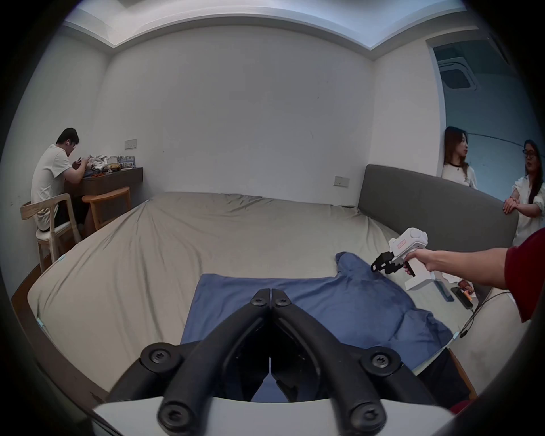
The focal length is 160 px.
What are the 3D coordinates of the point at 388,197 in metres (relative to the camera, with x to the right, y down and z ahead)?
(0.980, -0.181, 1.135)

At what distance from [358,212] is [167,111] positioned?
6.778 ft

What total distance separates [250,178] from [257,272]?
1.05 metres

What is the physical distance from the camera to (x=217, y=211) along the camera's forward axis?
998 millimetres

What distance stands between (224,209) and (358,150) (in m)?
1.41

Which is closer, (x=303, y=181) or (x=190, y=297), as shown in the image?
(x=190, y=297)

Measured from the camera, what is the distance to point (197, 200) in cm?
115.3

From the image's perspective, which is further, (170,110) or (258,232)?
(170,110)

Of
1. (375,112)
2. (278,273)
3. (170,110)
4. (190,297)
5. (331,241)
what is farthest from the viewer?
(375,112)

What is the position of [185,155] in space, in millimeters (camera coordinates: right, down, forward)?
(-779, -570, 1243)

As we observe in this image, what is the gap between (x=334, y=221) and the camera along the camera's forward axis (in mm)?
1092

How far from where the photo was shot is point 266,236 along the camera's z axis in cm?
76.1

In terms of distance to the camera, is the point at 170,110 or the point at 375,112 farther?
the point at 375,112

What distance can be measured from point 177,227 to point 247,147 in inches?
36.13

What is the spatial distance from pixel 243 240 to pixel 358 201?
1444mm

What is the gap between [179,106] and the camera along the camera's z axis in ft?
3.49

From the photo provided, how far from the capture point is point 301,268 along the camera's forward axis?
557 mm

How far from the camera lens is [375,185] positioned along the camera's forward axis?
1.30 metres

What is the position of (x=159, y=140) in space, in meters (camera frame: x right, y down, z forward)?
(-1.056, -0.729, 1.145)

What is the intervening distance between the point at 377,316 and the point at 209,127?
5.272 feet

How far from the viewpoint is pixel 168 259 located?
0.49m

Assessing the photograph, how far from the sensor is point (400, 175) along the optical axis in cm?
99.3

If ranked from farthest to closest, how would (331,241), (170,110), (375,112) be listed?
(375,112)
(170,110)
(331,241)
